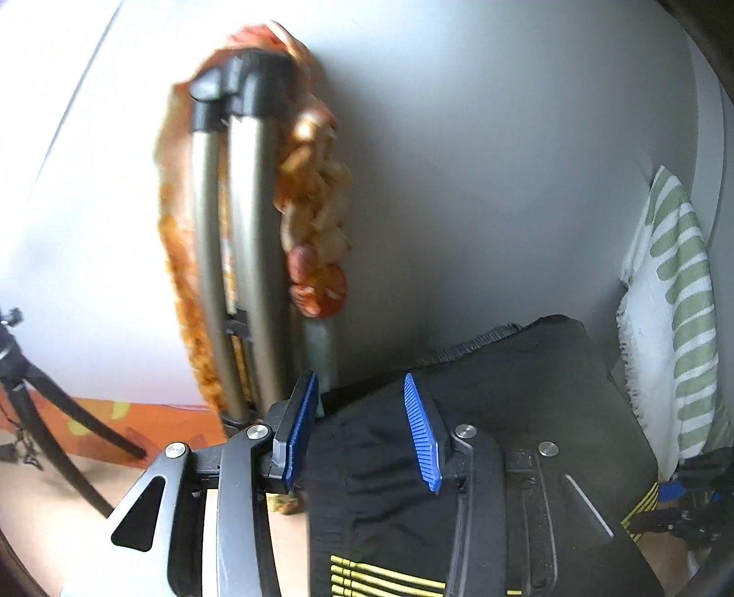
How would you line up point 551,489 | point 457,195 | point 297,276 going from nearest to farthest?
1. point 551,489
2. point 297,276
3. point 457,195

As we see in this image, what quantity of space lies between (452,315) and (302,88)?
21.5 cm

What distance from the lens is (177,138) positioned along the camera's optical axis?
101 millimetres

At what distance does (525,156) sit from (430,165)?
3.52 inches

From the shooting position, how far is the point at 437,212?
7.65 inches

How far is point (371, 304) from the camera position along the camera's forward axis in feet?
0.733

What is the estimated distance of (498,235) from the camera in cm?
21.6

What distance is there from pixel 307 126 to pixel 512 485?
0.138m

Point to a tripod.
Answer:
[64, 403]

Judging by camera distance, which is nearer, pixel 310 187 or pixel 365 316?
pixel 310 187

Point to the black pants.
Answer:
(482, 404)

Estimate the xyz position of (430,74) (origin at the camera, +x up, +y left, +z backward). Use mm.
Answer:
(155, -45, -138)

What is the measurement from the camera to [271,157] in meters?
0.099

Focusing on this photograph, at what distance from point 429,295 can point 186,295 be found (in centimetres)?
18.3

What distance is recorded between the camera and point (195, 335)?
0.163 m

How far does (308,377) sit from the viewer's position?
4.41 inches

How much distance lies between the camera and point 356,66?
0.415ft

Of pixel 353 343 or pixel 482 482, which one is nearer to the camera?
pixel 482 482

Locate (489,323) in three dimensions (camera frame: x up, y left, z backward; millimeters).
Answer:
(-17, -128, -267)

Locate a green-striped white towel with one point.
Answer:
[675, 303]

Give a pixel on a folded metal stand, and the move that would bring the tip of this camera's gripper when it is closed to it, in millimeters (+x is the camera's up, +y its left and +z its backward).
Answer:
(239,239), offset (65, 55, 14)
